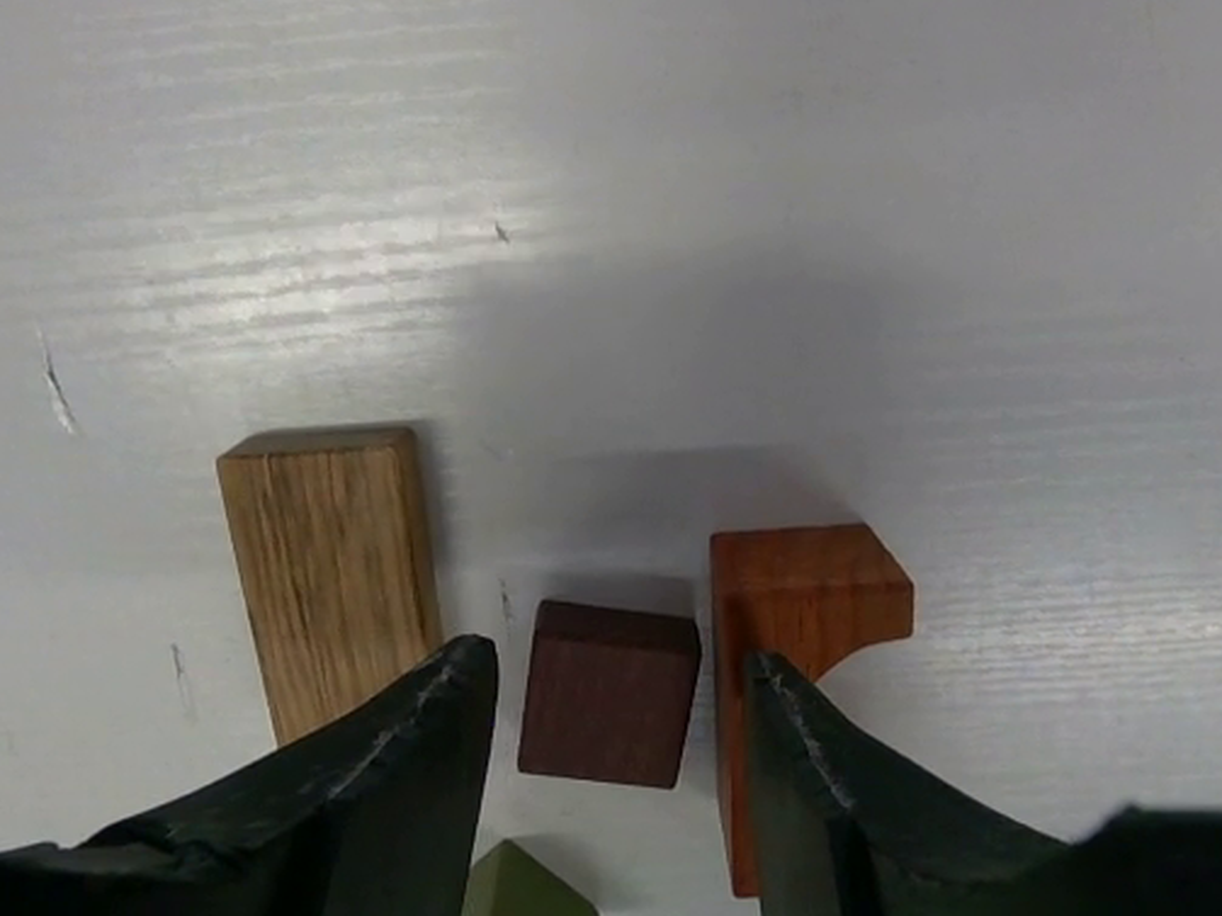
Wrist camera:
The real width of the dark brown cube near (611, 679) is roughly three centimetres.
